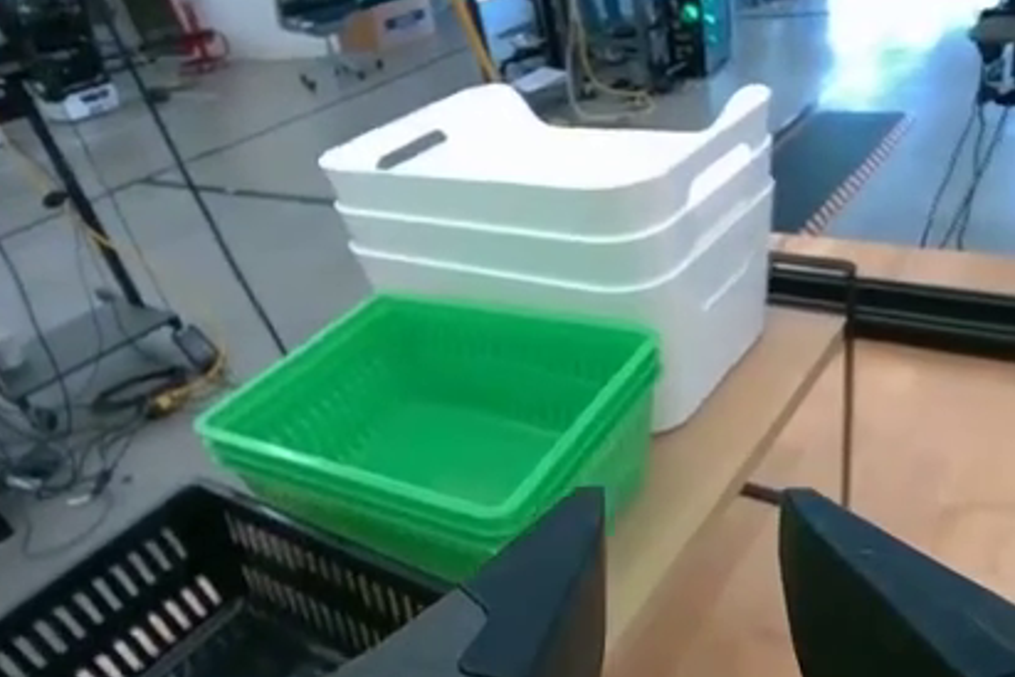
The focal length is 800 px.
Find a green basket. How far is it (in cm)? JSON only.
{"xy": [448, 411], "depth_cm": 38.3}
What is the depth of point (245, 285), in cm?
310.5
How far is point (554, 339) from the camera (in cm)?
33.9
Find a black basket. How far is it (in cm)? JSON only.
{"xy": [223, 596], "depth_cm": 31.1}
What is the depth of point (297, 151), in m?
4.475
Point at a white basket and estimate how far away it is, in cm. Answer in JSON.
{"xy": [426, 179], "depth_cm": 34.4}
